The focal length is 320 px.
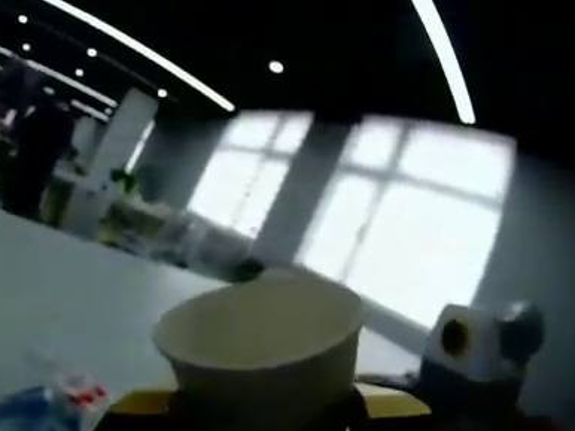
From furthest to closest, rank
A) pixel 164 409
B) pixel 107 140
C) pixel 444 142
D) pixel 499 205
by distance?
pixel 107 140 > pixel 444 142 > pixel 499 205 > pixel 164 409

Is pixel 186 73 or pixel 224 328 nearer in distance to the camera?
pixel 224 328

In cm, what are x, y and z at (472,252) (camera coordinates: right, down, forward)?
(144.8, 24.6, 215.0)

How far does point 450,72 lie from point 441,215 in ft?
3.82

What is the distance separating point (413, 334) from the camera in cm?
218.3

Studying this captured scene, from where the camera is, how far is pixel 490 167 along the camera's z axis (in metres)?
2.28

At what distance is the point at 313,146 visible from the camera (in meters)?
3.59

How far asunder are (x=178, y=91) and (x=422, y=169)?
4.28m

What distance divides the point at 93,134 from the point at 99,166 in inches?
33.65

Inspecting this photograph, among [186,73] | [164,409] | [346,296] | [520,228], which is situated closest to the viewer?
[164,409]

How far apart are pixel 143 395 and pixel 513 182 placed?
2.80m

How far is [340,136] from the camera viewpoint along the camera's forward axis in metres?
3.41

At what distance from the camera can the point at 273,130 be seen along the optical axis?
413.4 centimetres

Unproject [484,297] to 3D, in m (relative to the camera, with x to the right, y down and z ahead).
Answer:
(1.484, 0.557, 1.970)

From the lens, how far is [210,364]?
71 millimetres

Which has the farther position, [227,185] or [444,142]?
[227,185]

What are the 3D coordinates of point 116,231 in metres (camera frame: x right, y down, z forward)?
(-1.805, 0.136, 3.018)

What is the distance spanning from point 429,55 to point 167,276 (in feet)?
9.20

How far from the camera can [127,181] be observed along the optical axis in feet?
10.21

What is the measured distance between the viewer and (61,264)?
2.026ft

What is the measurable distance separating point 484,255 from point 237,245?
81.20 inches

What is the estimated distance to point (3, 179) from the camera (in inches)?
69.52

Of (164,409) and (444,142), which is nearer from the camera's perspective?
(164,409)
